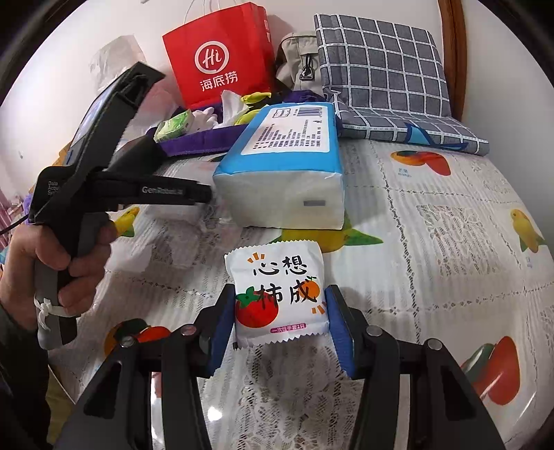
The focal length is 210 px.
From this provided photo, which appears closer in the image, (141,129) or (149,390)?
(149,390)

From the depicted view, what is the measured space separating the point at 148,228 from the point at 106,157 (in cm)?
12.2

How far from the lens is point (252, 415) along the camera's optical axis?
0.279ft

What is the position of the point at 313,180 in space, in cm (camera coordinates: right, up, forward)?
(2.0, 3.4, 12.8)

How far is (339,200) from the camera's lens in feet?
0.45

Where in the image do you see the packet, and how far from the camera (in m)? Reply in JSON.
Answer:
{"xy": [277, 294], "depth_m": 0.109}

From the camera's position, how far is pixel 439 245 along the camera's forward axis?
0.434 ft

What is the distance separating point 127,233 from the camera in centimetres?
20.6

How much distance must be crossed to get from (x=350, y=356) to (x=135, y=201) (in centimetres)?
13.8

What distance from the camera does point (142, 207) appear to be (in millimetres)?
237

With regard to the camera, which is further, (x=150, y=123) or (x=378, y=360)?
(x=150, y=123)

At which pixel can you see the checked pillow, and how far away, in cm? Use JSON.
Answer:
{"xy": [381, 69], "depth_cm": 27.1}

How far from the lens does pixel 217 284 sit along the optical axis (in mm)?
144

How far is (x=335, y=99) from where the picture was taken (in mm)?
291

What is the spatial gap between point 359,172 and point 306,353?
17.7cm

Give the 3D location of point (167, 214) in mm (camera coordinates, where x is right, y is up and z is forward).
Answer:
(-125, 23, 211)

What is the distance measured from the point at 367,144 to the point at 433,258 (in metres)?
0.18

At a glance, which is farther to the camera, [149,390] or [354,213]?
[354,213]

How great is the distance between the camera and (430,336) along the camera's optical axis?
3.70 inches
